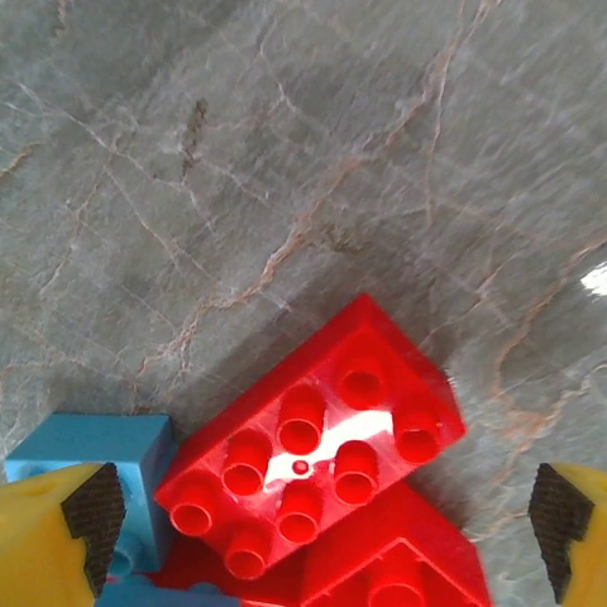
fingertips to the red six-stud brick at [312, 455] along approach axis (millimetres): 10
